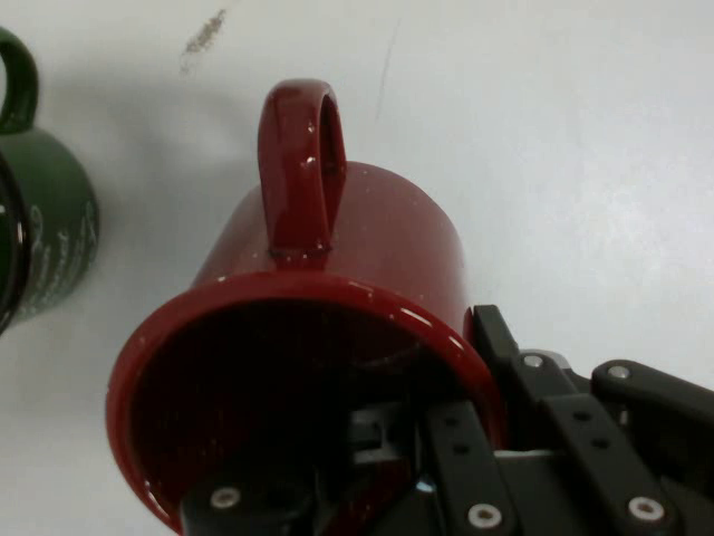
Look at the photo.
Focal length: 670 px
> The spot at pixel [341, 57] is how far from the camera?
265 mm
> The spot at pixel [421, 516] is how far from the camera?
104 mm
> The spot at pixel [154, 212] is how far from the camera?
269 mm
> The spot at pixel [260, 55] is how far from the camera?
263 mm
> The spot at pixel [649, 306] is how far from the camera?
284 mm
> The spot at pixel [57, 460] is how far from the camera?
282 mm
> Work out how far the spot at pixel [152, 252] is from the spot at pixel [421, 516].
196 mm
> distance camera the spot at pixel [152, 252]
271 mm
